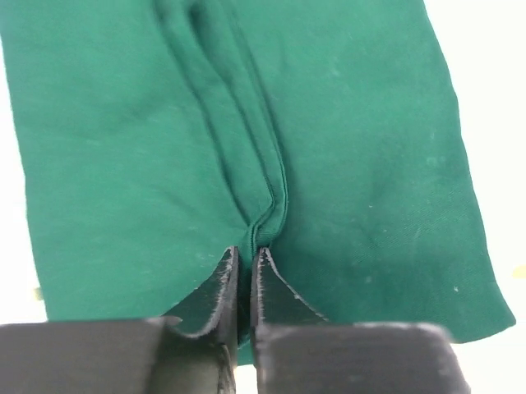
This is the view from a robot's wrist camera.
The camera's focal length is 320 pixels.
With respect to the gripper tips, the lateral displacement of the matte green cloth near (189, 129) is 3.3 centimeters to the left.
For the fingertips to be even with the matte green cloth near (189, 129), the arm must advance 6.0 centimeters.
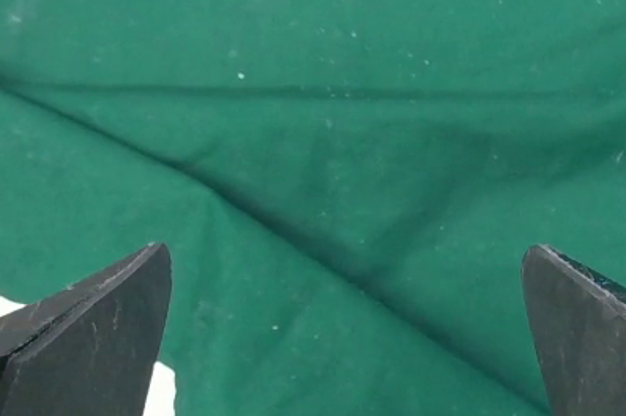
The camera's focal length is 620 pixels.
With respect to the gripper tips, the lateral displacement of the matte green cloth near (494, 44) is 6.7 centimeters to the right.
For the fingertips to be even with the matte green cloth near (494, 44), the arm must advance 15.1 centimeters.
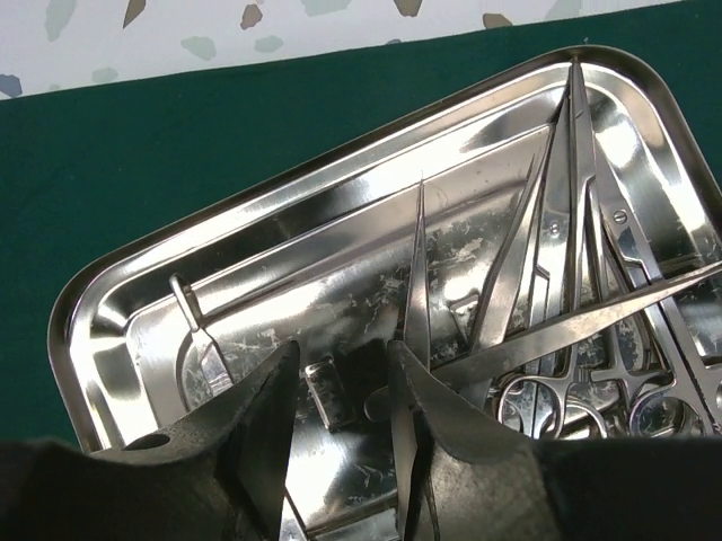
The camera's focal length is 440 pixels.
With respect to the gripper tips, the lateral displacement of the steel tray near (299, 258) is 1.8 centimeters to the left.
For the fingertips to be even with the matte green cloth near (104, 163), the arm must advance 7.4 centimeters.
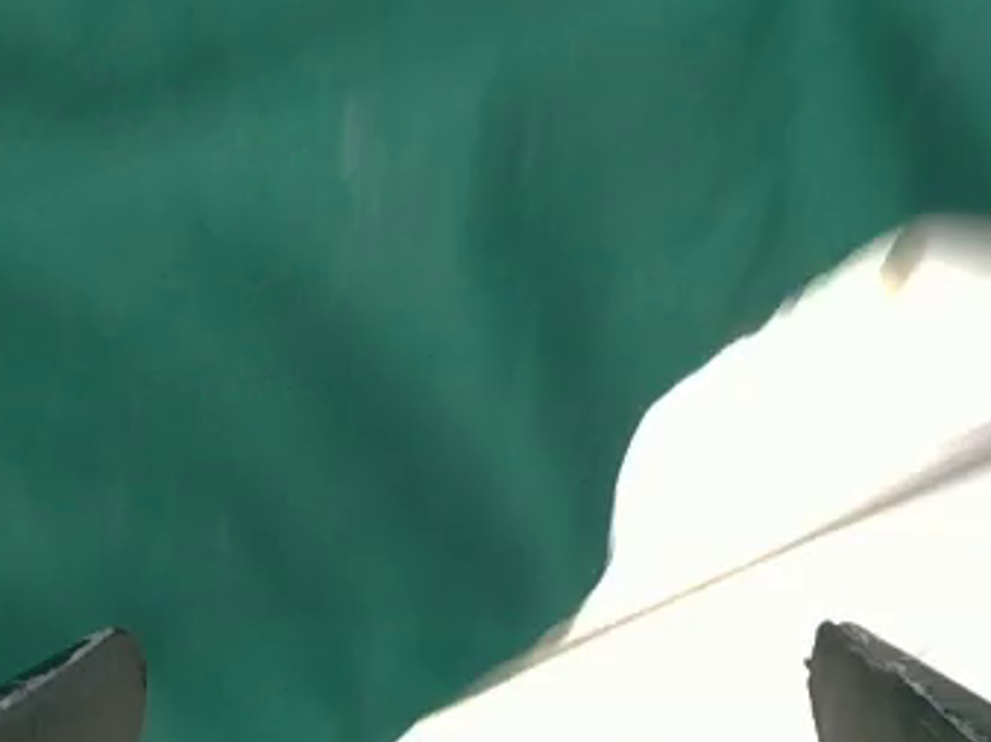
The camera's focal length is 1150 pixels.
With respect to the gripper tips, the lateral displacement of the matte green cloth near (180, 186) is 7.8 centimeters to the left.
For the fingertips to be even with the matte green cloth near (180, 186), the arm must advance 15.3 centimeters.
